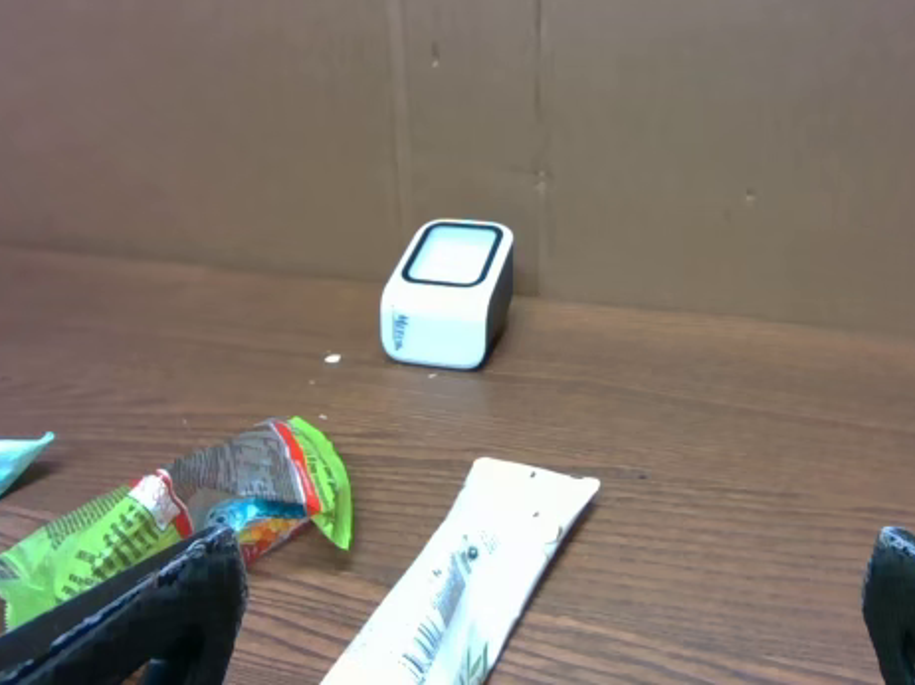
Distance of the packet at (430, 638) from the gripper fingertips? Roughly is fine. 17 cm
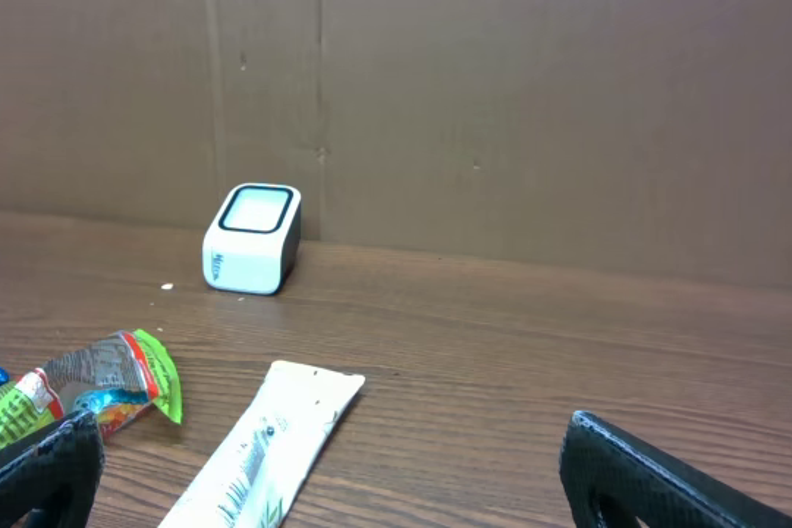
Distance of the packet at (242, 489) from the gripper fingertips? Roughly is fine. 18 cm
